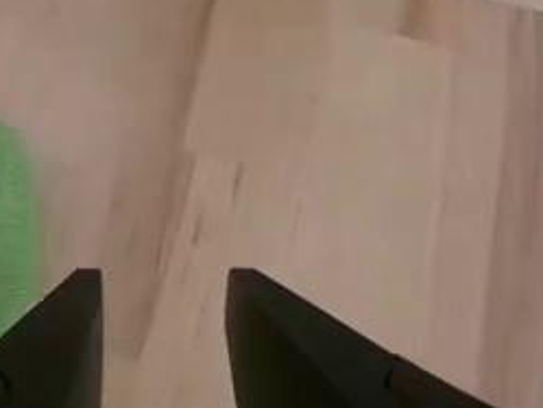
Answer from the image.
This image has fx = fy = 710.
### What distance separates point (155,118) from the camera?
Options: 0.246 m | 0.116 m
0.246 m

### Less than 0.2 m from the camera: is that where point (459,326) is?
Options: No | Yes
No

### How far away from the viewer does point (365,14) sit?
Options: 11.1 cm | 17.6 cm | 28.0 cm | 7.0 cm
28.0 cm

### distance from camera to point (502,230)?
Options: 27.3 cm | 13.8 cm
27.3 cm

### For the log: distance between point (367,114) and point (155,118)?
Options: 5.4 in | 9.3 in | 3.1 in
3.1 in

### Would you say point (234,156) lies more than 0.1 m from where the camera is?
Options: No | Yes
Yes

